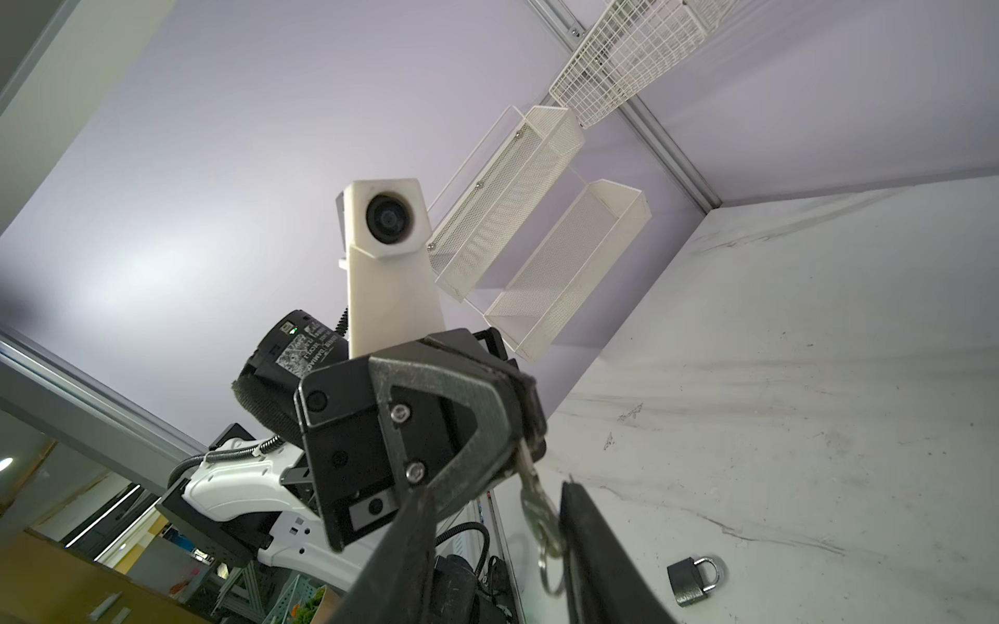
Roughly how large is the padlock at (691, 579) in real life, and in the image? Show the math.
True span ≈ 5.1 cm
Edge pixels: (672, 588), (721, 567)
Apparent span = sqrt((721 - 672)^2 + (588 - 567)^2) = 53 px
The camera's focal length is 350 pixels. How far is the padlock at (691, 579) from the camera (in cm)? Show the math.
Distance from the camera = focal length * true span / apparent span = 350 * 5.1 / 53 = 33.7 cm
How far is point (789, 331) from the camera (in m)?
0.430
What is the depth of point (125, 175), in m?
0.582
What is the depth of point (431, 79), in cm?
63.3
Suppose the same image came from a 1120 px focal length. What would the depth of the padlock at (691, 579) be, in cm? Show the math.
Distance from the camera = focal length * true span / apparent span = 1120 * 5.1 / 53 = 107.8 cm
